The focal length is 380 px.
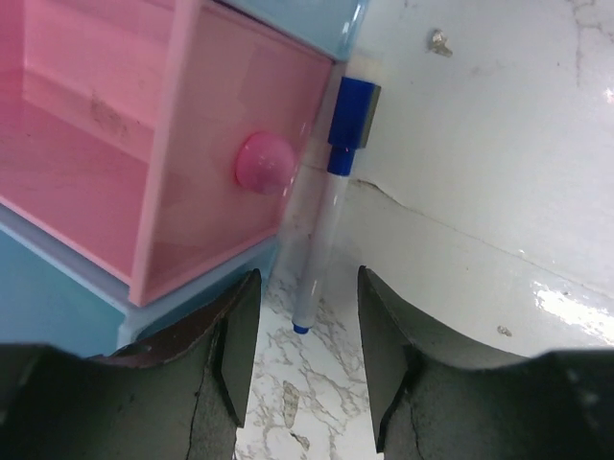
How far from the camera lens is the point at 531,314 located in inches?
5.17

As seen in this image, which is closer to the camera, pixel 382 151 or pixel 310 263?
pixel 382 151

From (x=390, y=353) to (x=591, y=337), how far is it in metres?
0.084

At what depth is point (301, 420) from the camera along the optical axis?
18.3 centimetres

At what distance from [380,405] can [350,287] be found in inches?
2.33

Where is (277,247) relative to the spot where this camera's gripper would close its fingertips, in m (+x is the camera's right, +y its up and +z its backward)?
(-0.013, 0.012, -0.014)

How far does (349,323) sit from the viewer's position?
0.526 ft

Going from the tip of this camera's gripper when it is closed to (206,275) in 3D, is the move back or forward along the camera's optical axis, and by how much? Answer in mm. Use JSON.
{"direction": "back", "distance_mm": 34}

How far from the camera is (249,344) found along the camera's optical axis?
4.85 inches

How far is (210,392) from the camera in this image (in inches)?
3.09

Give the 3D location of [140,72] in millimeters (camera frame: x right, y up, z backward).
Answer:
(-78, 72, -169)

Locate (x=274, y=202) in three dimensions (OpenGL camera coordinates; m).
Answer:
(-0.014, 0.011, -0.144)

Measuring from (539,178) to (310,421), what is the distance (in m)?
0.145

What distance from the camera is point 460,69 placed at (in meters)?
0.123

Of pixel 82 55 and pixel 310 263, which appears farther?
pixel 82 55

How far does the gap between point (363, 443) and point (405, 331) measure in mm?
114

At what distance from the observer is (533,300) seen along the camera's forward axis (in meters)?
0.130

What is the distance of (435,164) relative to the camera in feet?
0.434

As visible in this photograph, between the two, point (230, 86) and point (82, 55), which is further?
point (82, 55)

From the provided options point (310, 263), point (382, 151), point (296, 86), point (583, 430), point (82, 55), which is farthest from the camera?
point (82, 55)

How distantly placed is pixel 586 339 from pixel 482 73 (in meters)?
0.096

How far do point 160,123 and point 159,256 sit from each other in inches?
1.28

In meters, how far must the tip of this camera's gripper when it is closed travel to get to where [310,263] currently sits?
0.012

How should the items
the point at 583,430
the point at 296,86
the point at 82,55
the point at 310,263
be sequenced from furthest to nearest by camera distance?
the point at 82,55, the point at 310,263, the point at 296,86, the point at 583,430

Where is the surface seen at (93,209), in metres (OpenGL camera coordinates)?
(-0.070, 0.007, -0.119)

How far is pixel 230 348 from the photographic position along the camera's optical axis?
3.77 inches

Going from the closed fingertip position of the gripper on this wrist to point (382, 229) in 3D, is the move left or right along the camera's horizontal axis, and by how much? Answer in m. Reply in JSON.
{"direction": "right", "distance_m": 0.029}
